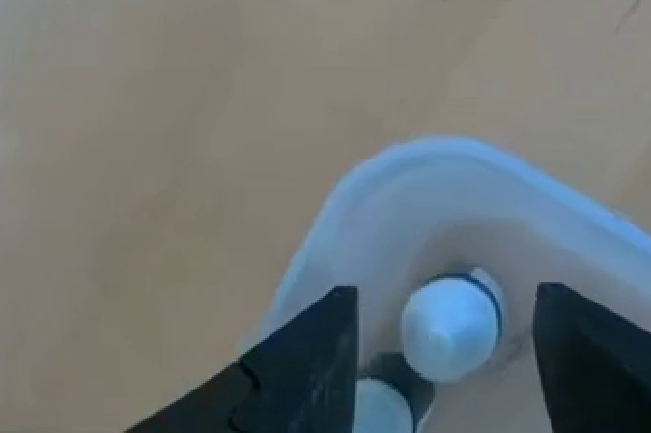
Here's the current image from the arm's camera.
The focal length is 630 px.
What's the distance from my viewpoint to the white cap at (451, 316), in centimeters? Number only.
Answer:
11.1
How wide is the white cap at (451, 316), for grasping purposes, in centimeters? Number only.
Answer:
1.8
